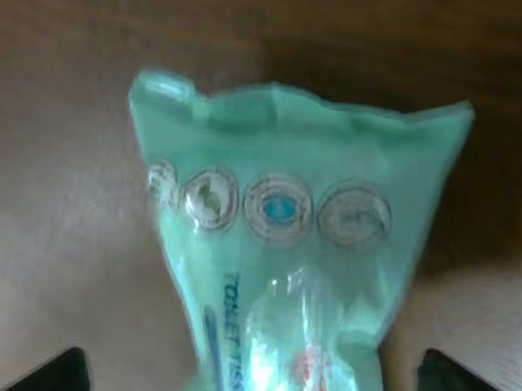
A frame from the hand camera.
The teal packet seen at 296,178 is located 0.045 m from the end effector's fingertips.
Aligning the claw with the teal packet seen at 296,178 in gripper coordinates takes 0.010 m to the right and 0.043 m up.
